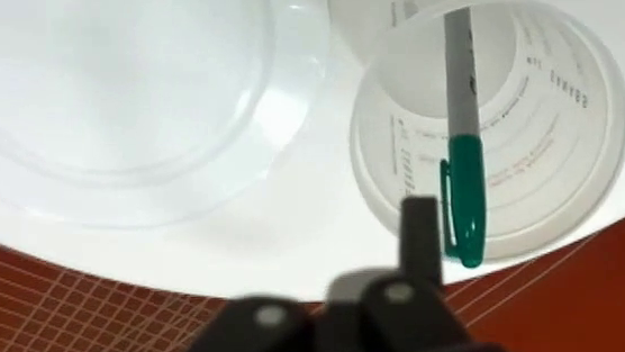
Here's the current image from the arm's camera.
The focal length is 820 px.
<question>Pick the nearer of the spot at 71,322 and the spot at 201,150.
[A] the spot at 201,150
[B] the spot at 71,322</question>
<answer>[A]</answer>
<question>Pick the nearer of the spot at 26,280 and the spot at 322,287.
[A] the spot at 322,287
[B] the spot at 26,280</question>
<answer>[A]</answer>
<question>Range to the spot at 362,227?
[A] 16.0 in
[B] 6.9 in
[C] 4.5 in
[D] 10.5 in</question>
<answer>[A]</answer>
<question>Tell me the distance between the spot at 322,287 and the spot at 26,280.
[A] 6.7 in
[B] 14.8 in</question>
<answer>[B]</answer>
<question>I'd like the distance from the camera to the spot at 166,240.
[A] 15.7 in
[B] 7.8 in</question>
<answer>[A]</answer>
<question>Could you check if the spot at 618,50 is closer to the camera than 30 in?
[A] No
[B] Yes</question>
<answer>[B]</answer>
